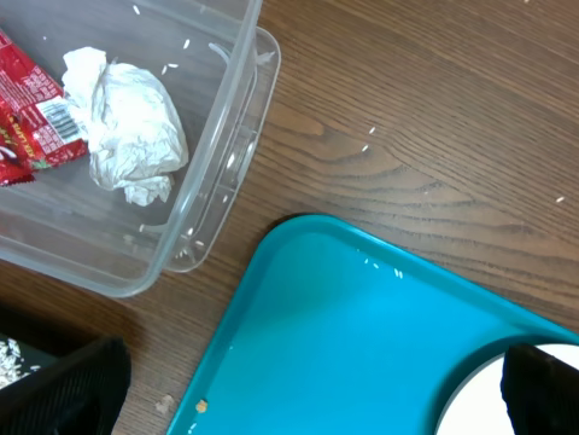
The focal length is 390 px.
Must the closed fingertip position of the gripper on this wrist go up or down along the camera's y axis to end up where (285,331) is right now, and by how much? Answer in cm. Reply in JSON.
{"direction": "down", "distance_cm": 5.4}

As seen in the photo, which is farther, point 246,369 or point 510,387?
point 246,369

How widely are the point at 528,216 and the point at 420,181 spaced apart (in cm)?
9.3

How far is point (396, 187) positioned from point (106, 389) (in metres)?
0.254

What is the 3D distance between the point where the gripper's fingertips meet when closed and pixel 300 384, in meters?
0.232

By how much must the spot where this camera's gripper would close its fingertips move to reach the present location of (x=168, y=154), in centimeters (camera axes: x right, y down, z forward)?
(-8.6, -7.6, 17.2)

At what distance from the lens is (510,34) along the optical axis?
0.972 feet

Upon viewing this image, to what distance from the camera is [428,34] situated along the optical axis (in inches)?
11.74

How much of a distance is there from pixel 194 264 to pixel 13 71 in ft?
0.568

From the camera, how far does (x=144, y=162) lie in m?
0.263

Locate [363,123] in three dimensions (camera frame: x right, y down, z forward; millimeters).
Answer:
(58, -73, 301)

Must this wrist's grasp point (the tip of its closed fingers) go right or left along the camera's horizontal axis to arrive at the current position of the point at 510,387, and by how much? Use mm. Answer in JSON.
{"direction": "right", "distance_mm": 46}

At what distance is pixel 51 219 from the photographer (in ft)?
1.004

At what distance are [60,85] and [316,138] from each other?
19.2cm

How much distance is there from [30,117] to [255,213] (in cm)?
15.4

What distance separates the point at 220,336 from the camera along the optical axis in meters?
0.303

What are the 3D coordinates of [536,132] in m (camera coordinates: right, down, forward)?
(0.197, -0.068, 0.298)

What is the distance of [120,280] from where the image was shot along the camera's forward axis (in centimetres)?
21.5

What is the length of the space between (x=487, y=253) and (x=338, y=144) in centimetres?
14.7

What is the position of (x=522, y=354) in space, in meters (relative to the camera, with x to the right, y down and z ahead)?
(0.053, 0.031, 0.084)

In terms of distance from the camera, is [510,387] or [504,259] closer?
[510,387]

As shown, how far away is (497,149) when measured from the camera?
0.299 meters

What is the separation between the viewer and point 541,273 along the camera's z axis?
301 millimetres

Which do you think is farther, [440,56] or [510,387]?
[440,56]

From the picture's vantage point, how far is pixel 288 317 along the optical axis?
0.305 metres
